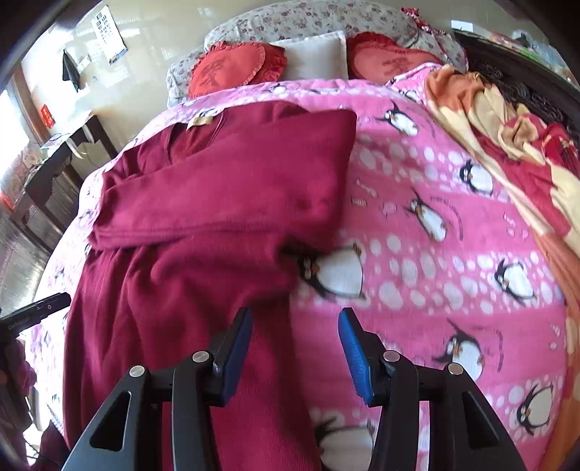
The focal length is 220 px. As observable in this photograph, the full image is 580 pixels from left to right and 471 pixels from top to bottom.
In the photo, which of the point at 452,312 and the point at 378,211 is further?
the point at 378,211

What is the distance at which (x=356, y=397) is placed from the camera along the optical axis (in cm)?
12.0

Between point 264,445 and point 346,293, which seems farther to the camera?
point 346,293

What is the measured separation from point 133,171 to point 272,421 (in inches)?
15.49

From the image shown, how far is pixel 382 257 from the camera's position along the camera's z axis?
6.63 inches

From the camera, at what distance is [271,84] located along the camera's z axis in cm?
33.8

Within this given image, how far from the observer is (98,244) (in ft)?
0.779

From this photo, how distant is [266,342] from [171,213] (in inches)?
6.66

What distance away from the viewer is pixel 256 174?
0.194 meters

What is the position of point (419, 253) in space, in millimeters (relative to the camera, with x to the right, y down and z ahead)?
(111, -4, 172)

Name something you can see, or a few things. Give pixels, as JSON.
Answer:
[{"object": "dark desk", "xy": [61, 167]}, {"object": "white pillow", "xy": [315, 54]}]

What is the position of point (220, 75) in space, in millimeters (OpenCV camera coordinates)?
(-235, -603, 530)

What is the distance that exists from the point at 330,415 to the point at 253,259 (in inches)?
4.68

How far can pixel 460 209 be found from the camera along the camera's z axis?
0.186 meters

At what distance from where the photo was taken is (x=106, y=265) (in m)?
0.222

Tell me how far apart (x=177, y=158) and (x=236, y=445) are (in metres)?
0.334

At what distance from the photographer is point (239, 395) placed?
0.114 meters

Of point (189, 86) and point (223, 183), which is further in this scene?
point (189, 86)
